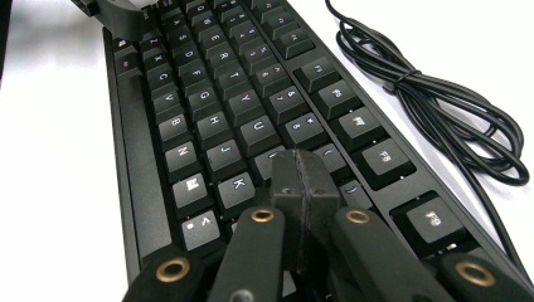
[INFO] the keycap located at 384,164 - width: 0.017 m
